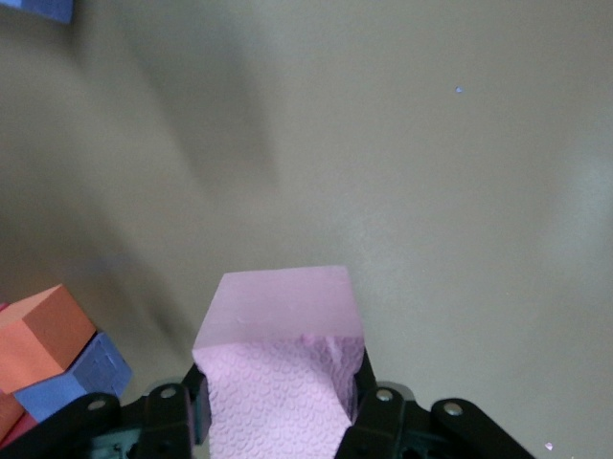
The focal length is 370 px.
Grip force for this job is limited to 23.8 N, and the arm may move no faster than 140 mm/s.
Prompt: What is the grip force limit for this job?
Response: The grip force limit is 23.8 N.

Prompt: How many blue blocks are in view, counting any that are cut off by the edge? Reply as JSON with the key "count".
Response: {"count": 2}

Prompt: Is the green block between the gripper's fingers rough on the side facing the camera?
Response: Yes, but it's pale pinkish purple, not green.

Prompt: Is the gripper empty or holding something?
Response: Holding a block

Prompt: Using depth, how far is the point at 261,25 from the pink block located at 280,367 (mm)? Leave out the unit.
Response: 266

